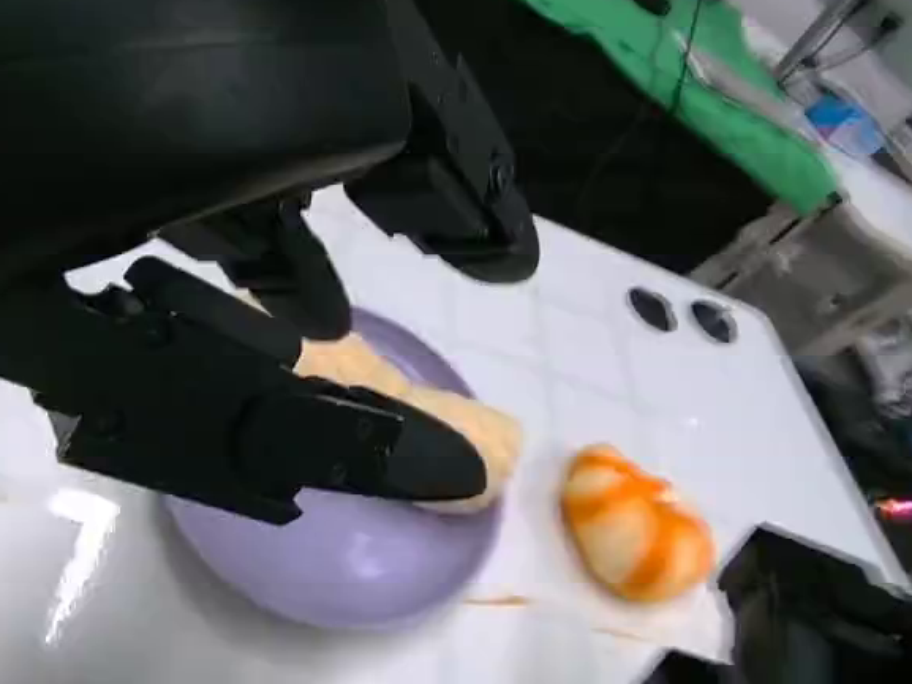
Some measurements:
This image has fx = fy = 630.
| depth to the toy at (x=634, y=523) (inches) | 15 |
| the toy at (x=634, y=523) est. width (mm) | 101 |
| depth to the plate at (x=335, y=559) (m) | 0.32 |
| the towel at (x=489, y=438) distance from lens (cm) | 36 |
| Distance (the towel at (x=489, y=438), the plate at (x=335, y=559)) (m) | 0.11 |
